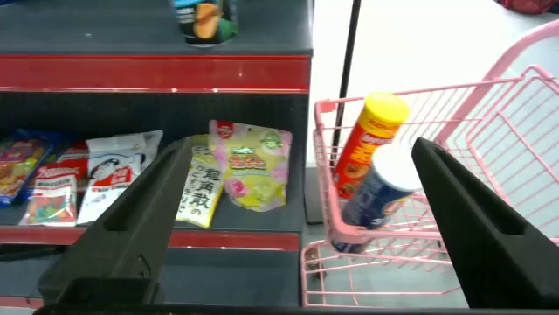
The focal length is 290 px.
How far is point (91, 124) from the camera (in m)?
0.808
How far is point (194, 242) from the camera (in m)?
0.647
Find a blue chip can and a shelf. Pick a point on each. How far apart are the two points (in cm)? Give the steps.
Blue chip can: at (376, 194), depth ≈ 35.7 cm
Shelf: at (157, 72), depth ≈ 32.8 cm
Gap across the image ≈ 29.8 cm
Depth gap = 35.7 − 32.8 = 2.9 cm
Total distance = √(gap across the image² + depth gap²) = √(29.8² + 2.9²) = 29.9 cm
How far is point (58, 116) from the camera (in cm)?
79.2
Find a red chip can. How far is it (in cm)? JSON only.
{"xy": [365, 143], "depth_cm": 46.2}
